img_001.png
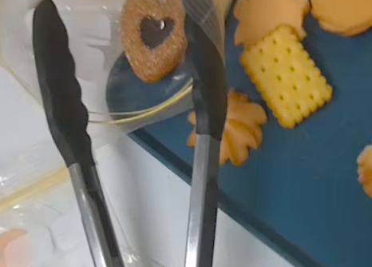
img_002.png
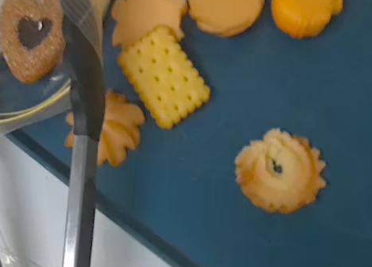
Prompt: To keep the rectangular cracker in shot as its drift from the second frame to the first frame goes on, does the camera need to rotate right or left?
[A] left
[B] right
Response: B

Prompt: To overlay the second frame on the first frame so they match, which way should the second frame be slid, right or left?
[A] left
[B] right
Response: B

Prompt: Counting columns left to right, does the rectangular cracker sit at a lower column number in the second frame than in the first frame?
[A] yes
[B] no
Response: A

